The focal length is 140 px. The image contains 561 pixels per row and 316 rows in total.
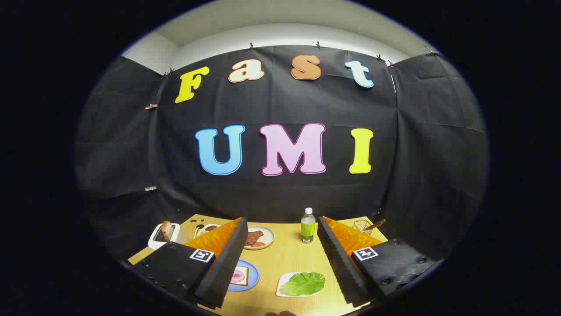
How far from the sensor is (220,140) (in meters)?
0.785

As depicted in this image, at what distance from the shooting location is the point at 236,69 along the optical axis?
28.60 inches

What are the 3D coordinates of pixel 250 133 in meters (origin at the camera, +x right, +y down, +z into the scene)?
(-0.196, -0.195, 0.780)

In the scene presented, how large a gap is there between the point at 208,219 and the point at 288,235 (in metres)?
0.541

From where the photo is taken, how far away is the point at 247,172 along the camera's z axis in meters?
0.805

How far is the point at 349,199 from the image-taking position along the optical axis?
2.724ft

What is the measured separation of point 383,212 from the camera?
0.862 metres

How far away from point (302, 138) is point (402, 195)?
0.870 meters

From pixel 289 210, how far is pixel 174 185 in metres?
0.878

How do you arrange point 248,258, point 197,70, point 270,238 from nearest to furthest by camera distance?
point 248,258 < point 270,238 < point 197,70

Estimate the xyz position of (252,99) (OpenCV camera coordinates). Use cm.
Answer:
(-19.2, -43.6, 75.6)

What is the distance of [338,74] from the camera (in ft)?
2.401

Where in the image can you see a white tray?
(285, 285)

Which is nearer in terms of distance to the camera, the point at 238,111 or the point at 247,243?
the point at 247,243

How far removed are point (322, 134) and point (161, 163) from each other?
1.171 meters

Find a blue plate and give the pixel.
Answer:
(254, 276)

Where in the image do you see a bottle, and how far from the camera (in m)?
(307,225), 0.539 m

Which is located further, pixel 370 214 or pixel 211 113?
pixel 370 214

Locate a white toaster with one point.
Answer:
(161, 236)

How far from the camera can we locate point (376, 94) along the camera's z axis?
0.750m

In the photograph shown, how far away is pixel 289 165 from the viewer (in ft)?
2.616
